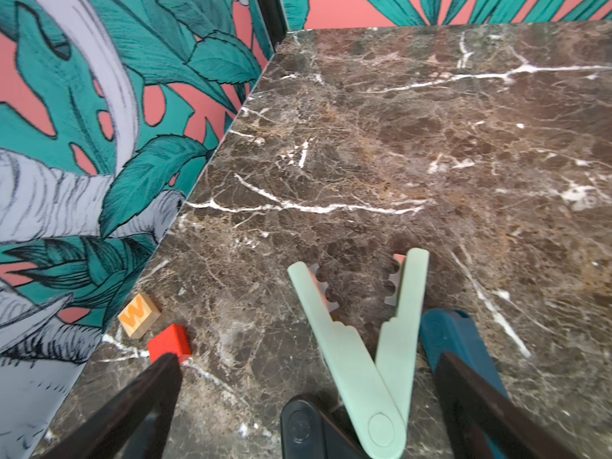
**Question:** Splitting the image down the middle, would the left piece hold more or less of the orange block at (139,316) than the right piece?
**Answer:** more

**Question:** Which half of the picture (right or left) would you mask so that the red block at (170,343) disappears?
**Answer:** left

